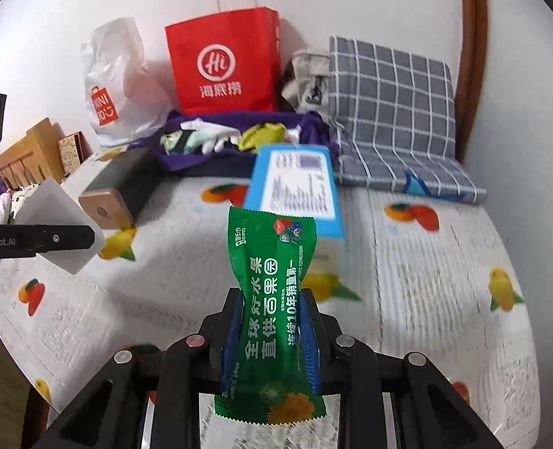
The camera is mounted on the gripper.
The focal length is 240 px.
Q1. The spot at pixel x=431, y=350 and the spot at pixel x=204, y=257: which of them is farther from the lens?
A1. The spot at pixel x=204, y=257

Q2. The spot at pixel x=73, y=147 and the spot at pixel x=397, y=70: which of them is farther from the lens?
A2. The spot at pixel x=73, y=147

Q3. The spot at pixel x=435, y=322 and the spot at pixel x=315, y=101: which of them is farther from the lens?
A3. The spot at pixel x=315, y=101

